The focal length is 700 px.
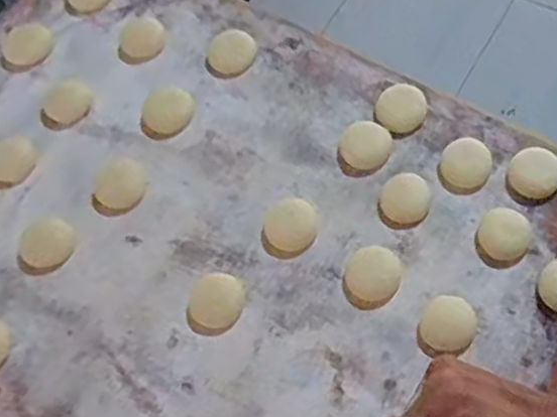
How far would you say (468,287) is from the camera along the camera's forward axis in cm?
51.0

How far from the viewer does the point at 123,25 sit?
69.9 cm

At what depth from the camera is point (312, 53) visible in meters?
0.635

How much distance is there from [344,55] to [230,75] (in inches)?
4.15

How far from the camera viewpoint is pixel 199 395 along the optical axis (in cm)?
52.9

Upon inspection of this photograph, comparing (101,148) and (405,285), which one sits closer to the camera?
(405,285)

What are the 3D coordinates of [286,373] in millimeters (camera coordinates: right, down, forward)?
(7, 122, 519)

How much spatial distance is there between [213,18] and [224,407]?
0.366m

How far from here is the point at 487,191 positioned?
536 mm

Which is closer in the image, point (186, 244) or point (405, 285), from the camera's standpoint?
point (405, 285)

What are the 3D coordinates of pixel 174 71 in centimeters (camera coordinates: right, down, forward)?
(-9.1, -12.5, 67.2)

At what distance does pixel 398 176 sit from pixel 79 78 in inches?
12.52

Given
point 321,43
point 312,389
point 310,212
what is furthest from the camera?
point 321,43

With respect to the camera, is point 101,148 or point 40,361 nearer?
point 40,361

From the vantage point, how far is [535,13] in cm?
174.7

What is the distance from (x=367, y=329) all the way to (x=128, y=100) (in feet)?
1.022

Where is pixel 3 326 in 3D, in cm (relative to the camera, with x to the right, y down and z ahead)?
(-21.0, 9.4, 59.3)

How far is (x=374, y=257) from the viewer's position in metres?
0.534

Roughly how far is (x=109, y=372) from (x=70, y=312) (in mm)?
62

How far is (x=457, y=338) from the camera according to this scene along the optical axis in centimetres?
49.5

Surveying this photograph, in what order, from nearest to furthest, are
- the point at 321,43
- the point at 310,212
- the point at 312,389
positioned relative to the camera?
the point at 312,389
the point at 310,212
the point at 321,43

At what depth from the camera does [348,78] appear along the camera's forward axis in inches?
24.20

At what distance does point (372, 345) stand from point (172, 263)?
0.585 ft
